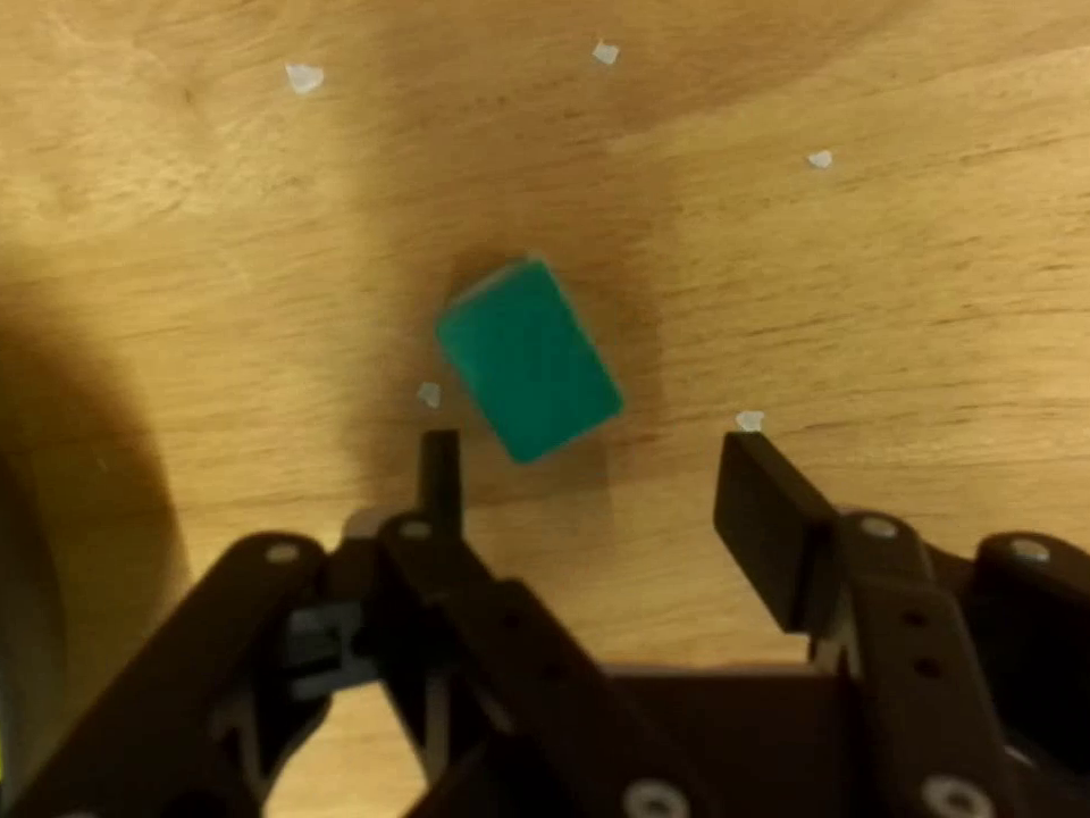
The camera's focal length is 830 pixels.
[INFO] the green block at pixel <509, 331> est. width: 2.3 centimetres
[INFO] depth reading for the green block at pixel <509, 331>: 15.2 centimetres
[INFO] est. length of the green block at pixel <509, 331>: 3.4 centimetres
